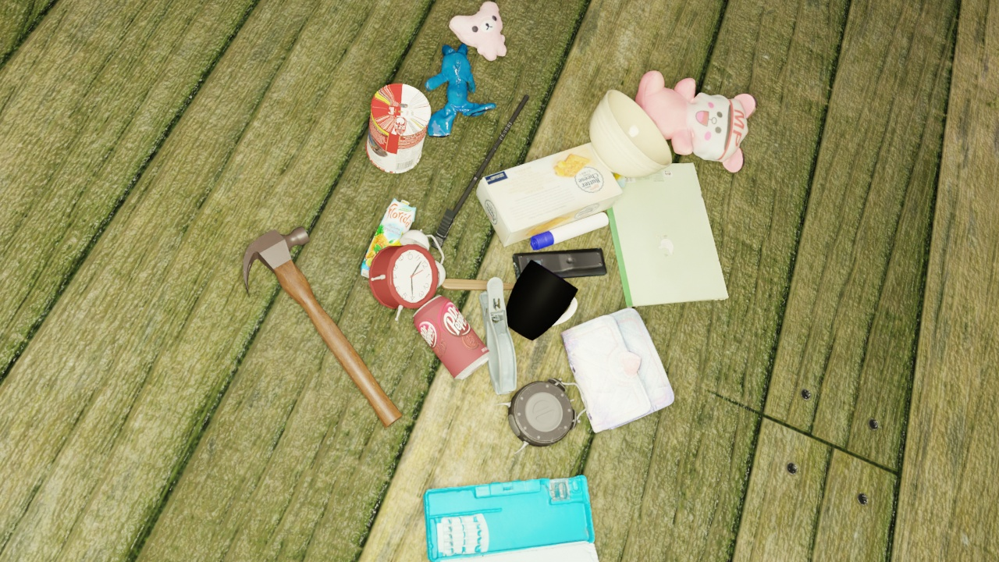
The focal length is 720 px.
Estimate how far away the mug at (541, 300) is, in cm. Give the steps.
Edges: (555, 273), (518, 334)
Physical span ≈ 10.5 cm
Span in pixels = sqrt((555 - 518)^2 + (334 - 273)^2) = 71 px
Depth = focal length * physical span / span in pixels = 720 * 10.5 / 71 = 106.5 cm
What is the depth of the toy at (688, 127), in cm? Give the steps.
Edges: (635, 101), (747, 132)
Physical span ≈ 20.2 cm
Span in pixels = sqrt((747 - 635)^2 + (132 - 101)^2) = 116 px
Depth = focal length * physical span / span in pixels = 720 * 20.2 / 116 = 125.4 cm
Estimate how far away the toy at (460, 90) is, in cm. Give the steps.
Edges: (447, 44), (447, 136)
Physical span ≈ 14.9 cm
Span in pixels = 136 - 44 = 92 px
Depth = focal length * physical span / span in pixels = 720 * 14.9 / 92 = 116.6 cm
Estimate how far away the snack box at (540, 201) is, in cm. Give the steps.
Edges: (486, 215), (608, 168)
Physical span ≈ 20.8 cm
Span in pixels = sqrt((608 - 486)^2 + (215 - 168)^2) = 131 px
Depth = focal length * physical span / span in pixels = 720 * 20.8 / 131 = 114.3 cm
